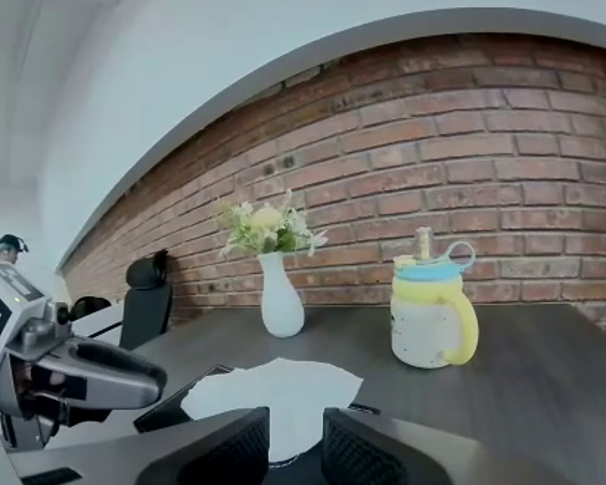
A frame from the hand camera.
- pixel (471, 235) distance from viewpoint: 47.9 cm
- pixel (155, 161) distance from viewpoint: 85.9 cm
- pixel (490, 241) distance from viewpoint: 45.9 cm
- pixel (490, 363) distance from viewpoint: 25.8 cm
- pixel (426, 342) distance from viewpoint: 28.2 cm
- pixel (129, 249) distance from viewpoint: 119.1 cm
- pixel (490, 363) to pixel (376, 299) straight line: 35.1 cm
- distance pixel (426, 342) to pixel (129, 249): 156.2 cm
